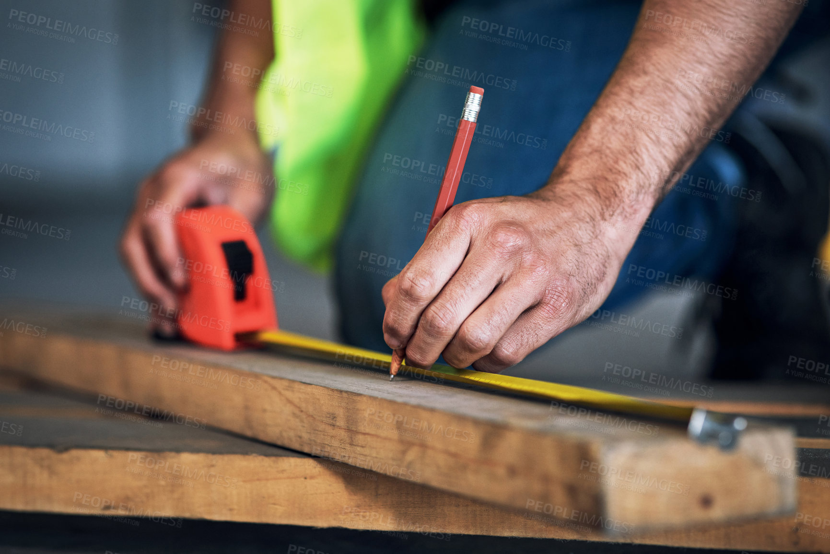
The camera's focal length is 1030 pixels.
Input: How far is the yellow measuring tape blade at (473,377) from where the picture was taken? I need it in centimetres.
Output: 52 cm, roughly.
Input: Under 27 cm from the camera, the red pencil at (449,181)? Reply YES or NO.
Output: NO
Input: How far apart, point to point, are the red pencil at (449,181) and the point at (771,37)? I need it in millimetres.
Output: I get 195 mm.
